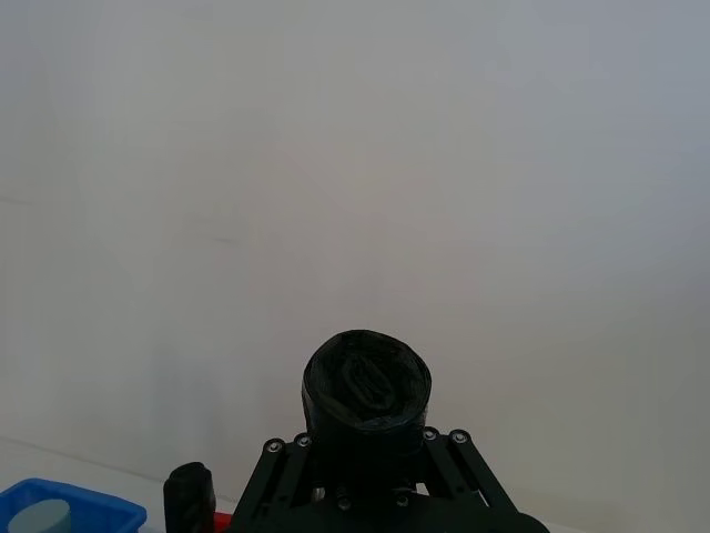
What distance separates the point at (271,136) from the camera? 48.2 cm.
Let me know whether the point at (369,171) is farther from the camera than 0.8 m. No.
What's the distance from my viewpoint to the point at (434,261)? 44.3 cm.
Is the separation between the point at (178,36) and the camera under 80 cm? Yes.
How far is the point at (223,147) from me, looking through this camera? 50.3 cm.
